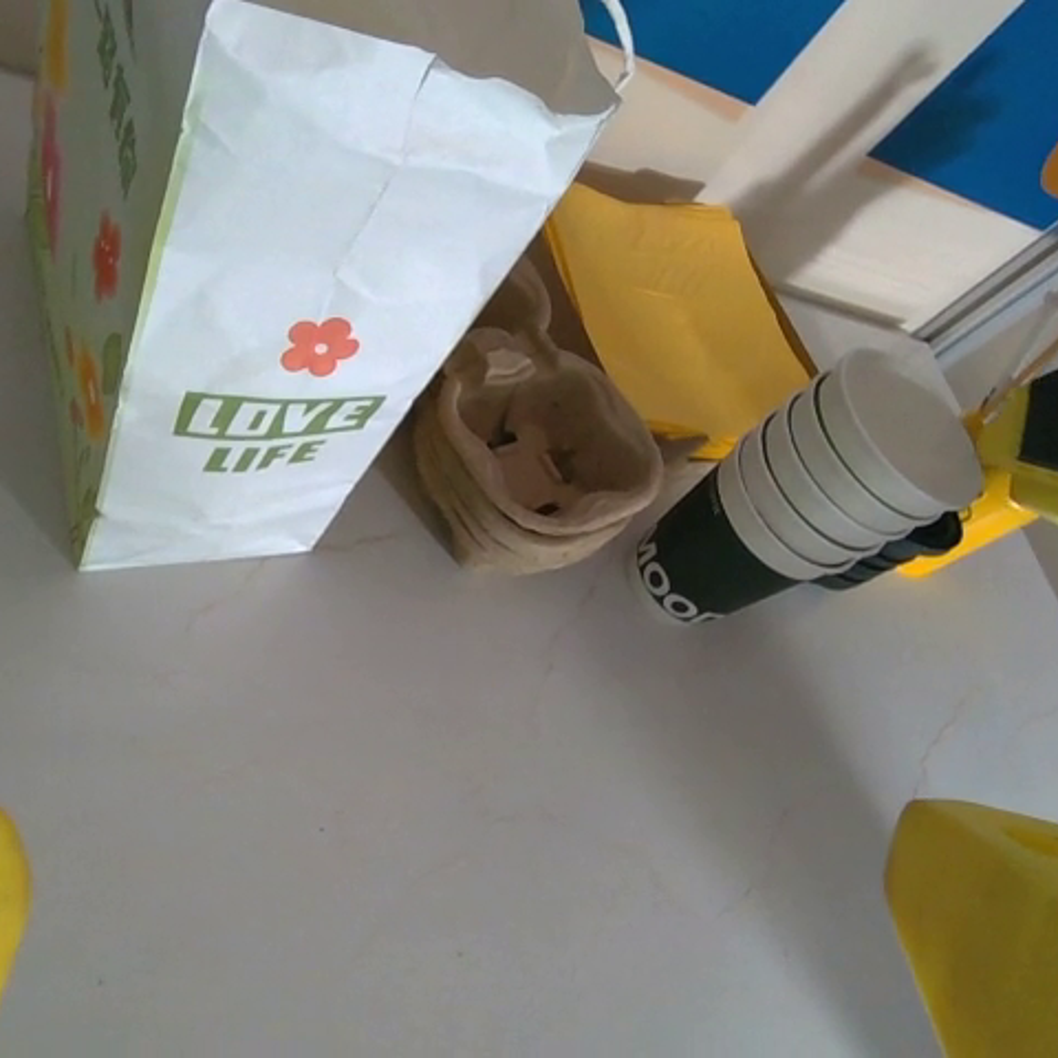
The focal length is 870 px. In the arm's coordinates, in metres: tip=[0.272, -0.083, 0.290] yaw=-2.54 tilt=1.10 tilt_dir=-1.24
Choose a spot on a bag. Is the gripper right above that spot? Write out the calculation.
Bag: at (285, 197)
Going straight down, the gripper lands at: (94, 1024)
Offset right in the image ~ -0.018 m (measured parallel to the ground, though from here the point appears right of the landing spot)
Offset up in the image ~ 0.173 m
Image right, in the arm's axes = (cos(yaw), sin(yaw)) = (cos(-2.54), sin(-2.54)) = (-0.824, -0.566)
Image up, in the arm's axes = (-sin(yaw), cos(yaw)) = (0.566, -0.824)
Move = offset right * image right + offset up * image up = -0.018 * (-0.824, -0.566) + 0.173 * (0.566, -0.824) = (0.113, -0.132) m
New position = tip + move = (0.272, -0.083) + (0.113, -0.132) = (0.385, -0.215) m
Distance to move = sqrt(0.113**2 + (-0.132)**2) = 0.174 m
Lined up (within 0.02 m)? 0.174 >= 0.02, so no
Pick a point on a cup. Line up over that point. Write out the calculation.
Cup: at (710, 560)
Going straight down, the gripper lands at: (94, 1024)
Offset right in the image ~ 0.260 m
Offset up in the image ~ 0.218 m
Image right, in the arm's axes = (cos(yaw), sin(yaw)) = (cos(-2.54), sin(-2.54)) = (-0.824, -0.566)
Image up, in the arm's axes = (-sin(yaw), cos(yaw)) = (0.566, -0.824)
Move = offset right * image right + offset up * image up = 0.260 * (-0.824, -0.566) + 0.218 * (0.566, -0.824) = (-0.091, -0.327) m
New position = tip + move = (0.272, -0.083) + (-0.091, -0.327) = (0.181, -0.410) m
Distance to move = sqrt((-0.091)**2 + (-0.327)**2) = 0.339 m
Lined up before the move (within 0.02 m)? 0.339 >= 0.02, so no
